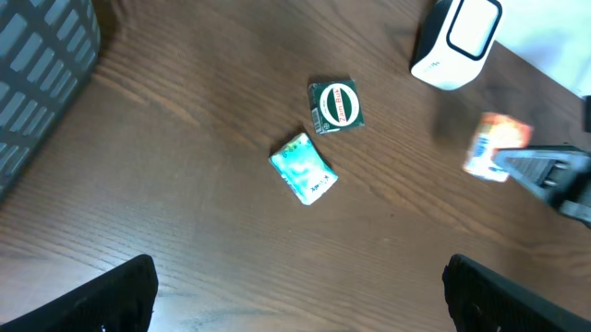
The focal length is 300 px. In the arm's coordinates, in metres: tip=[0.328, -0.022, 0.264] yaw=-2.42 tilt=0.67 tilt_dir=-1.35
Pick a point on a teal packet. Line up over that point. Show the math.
Teal packet: pixel (300, 166)
Where the gripper would land: (211, 219)
Gap right in the image ≈ 0.096 m
Gap up in the image ≈ 0.065 m
Image right, in the arm's axes = (cos(yaw), sin(yaw)) = (cos(-2.42), sin(-2.42)) = (-0.751, -0.661)
Image up, in the arm's axes = (-sin(yaw), cos(yaw)) = (0.661, -0.751)
Move = gap right * image right + gap up * image up = 0.096 * (-0.751, -0.661) + 0.065 * (0.661, -0.751) = (-0.029, -0.112) m
Goal = tip + move = (0.328, -0.022) + (-0.029, -0.112) = (0.299, -0.134) m
Length of the move = sqrt((-0.029)^2 + (-0.112)^2) = 0.116 m
Lined up before the move (within 0.02 m)? 0.116 >= 0.02, so no
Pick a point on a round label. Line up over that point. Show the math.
Round label: pixel (339, 100)
Where the gripper would land: (211, 219)
Gap right in the image ≈ 0.151 m
Gap up in the image ≈ 0.155 m
Image right, in the arm's axes = (cos(yaw), sin(yaw)) = (cos(-2.42), sin(-2.42)) = (-0.751, -0.661)
Image up, in the arm's axes = (-sin(yaw), cos(yaw)) = (0.661, -0.751)
Move = gap right * image right + gap up * image up = 0.151 * (-0.751, -0.661) + 0.155 * (0.661, -0.751) = (-0.011, -0.216) m
Goal = tip + move = (0.328, -0.022) + (-0.011, -0.216) = (0.317, -0.238) m
Length of the move = sqrt((-0.011)^2 + (-0.216)^2) = 0.216 m
Lined up before the move (within 0.02 m)? 0.216 >= 0.02, so no
